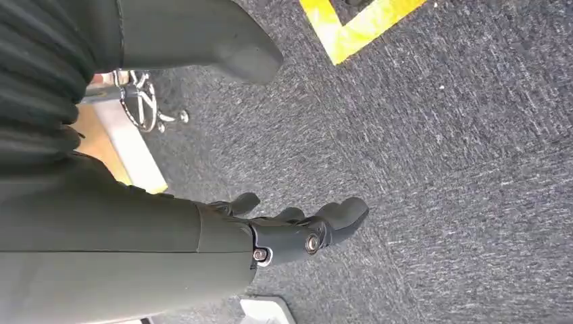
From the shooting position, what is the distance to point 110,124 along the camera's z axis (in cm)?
120.9

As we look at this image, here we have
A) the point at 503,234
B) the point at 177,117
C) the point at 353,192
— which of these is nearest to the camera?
the point at 503,234

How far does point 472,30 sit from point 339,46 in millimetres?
239

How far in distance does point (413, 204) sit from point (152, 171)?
1.099m

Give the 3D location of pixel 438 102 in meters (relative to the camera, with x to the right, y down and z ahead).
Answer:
(0.279, -0.114, 0.536)

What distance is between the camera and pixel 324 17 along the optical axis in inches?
23.99

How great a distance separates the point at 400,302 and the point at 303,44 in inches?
26.73

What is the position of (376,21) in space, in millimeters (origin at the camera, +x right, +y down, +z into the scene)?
(169, -271, 552)

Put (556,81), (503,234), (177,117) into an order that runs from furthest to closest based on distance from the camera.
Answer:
1. (177,117)
2. (503,234)
3. (556,81)

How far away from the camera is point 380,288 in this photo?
76.8cm

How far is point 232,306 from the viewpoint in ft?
3.994

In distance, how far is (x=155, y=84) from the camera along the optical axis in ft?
3.499

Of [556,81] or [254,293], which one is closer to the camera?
[556,81]

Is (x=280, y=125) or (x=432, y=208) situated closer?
(x=432, y=208)

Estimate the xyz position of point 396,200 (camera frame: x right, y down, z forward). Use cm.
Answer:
(24.7, 8.1, 65.4)

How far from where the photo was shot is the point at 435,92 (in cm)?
53.4

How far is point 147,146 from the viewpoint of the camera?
1268 mm

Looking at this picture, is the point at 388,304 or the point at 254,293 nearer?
the point at 388,304

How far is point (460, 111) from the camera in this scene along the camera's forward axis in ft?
1.705

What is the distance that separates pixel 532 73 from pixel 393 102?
216mm

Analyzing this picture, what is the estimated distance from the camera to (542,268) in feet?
1.731

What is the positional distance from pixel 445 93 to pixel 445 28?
109mm

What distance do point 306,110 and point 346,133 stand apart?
117 millimetres
